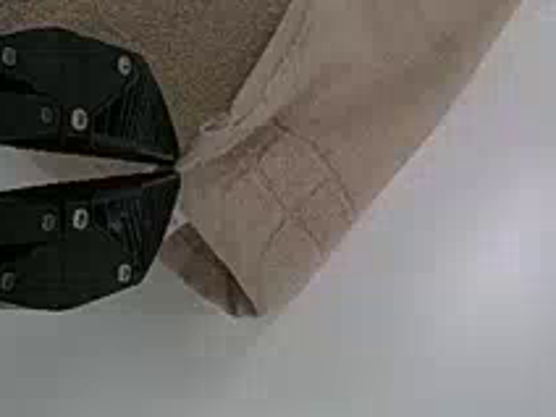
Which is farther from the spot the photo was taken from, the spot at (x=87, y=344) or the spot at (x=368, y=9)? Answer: The spot at (x=368, y=9) is the farther one.
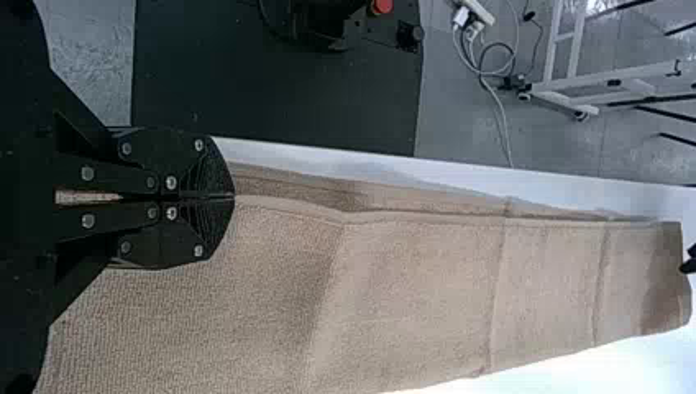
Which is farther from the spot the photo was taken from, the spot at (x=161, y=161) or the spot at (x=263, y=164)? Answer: The spot at (x=263, y=164) is the farther one.
